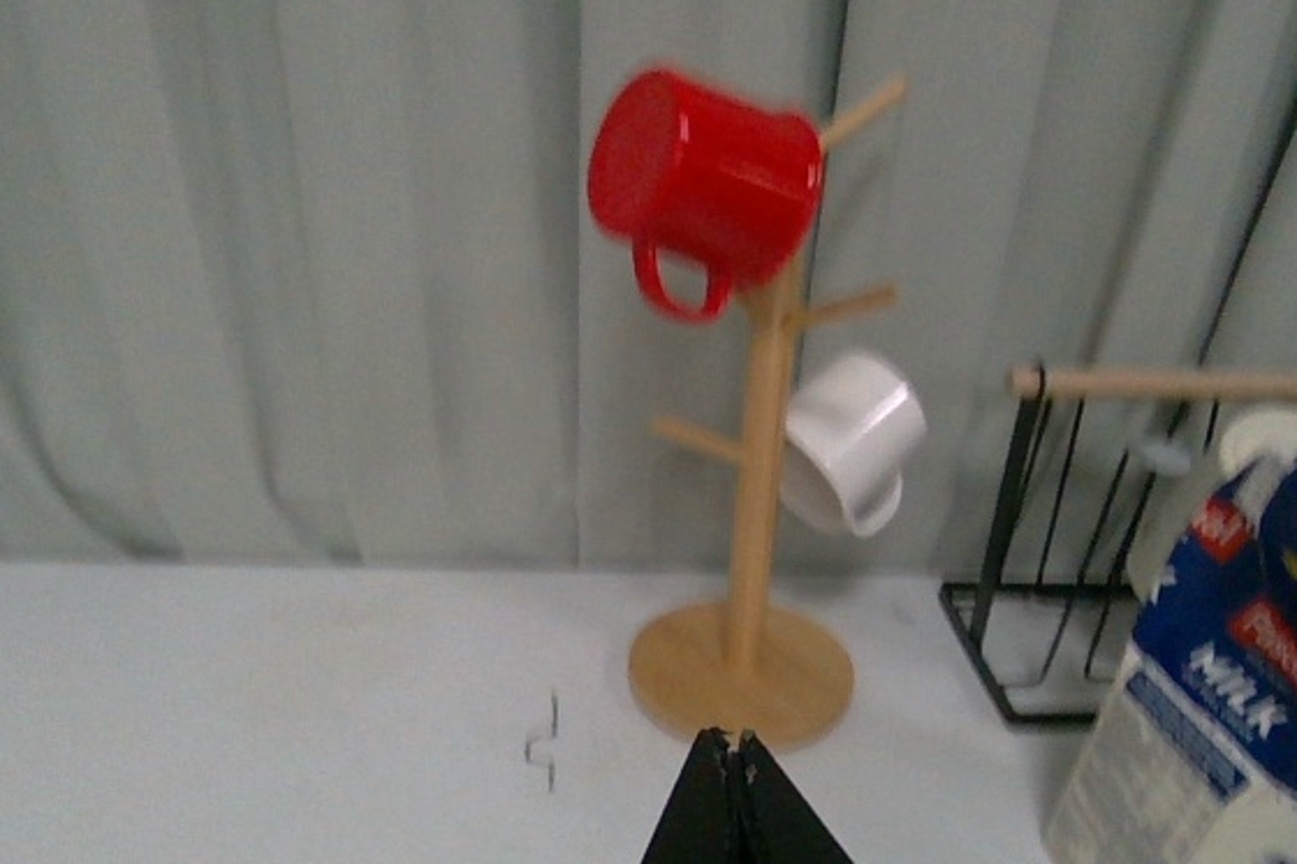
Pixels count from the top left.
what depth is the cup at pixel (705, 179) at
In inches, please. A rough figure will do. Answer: Its depth is about 14 in.
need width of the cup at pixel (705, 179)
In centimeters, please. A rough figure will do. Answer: 9 cm, roughly.
